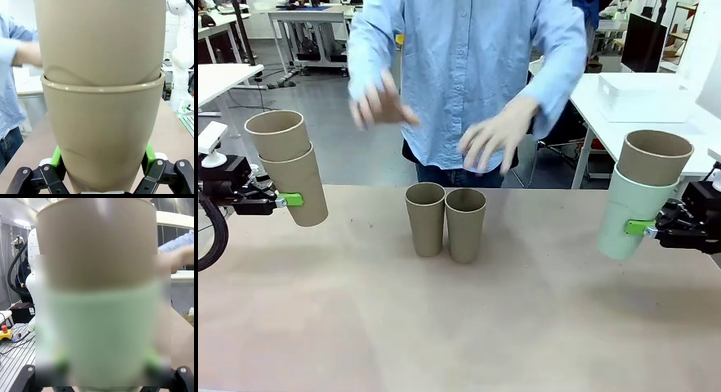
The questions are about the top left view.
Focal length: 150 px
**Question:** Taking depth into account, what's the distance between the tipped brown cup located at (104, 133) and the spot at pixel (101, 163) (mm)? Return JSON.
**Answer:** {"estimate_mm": 24}

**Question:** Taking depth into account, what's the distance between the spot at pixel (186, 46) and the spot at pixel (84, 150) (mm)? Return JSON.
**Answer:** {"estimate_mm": 881}

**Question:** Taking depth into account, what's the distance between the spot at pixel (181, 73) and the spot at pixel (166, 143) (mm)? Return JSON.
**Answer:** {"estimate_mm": 564}

